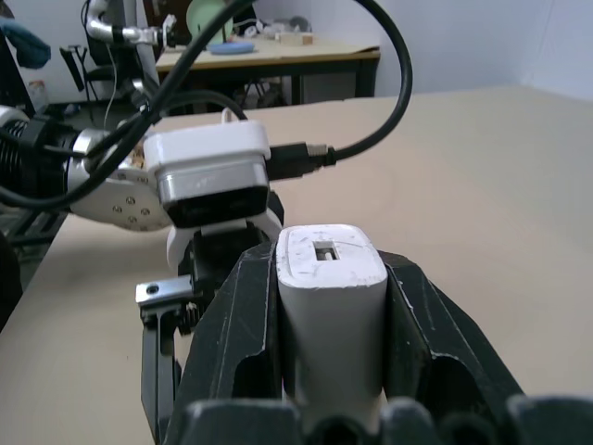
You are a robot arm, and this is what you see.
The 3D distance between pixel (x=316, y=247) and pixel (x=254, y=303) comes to 2.3 cm.
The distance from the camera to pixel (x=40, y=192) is 23.0 cm.
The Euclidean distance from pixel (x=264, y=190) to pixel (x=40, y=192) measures 17.1 cm.
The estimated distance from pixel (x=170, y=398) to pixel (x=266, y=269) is 8.5 cm.
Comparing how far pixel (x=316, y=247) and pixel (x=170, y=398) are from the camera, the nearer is pixel (x=316, y=247).
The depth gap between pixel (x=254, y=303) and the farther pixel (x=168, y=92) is 7.6 cm.
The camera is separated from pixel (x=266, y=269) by 7.7 cm.
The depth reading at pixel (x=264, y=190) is 14.6 cm.
